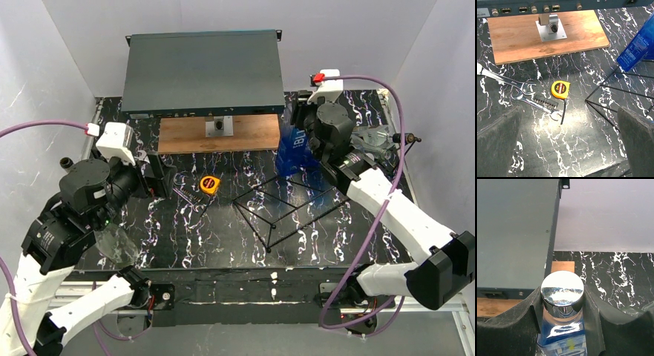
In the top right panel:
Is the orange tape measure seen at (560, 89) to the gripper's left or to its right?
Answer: Left.
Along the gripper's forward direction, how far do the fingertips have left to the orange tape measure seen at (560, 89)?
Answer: Approximately 25.3 cm.
